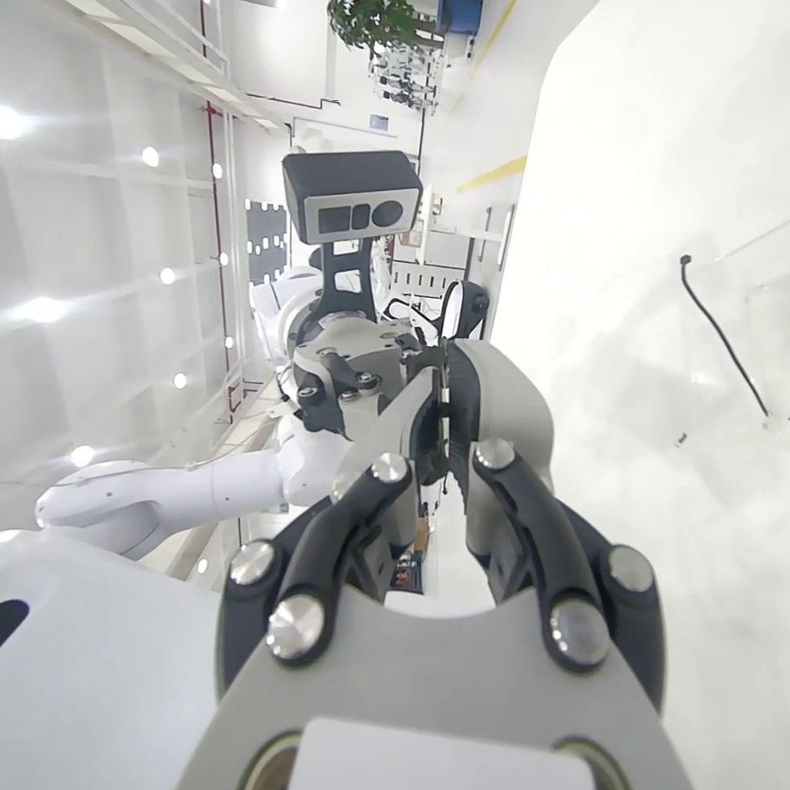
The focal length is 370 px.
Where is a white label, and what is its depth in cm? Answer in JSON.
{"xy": [359, 779], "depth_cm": 4.4}
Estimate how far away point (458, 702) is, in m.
0.05
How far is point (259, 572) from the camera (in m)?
0.07
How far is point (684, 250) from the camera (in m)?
0.26
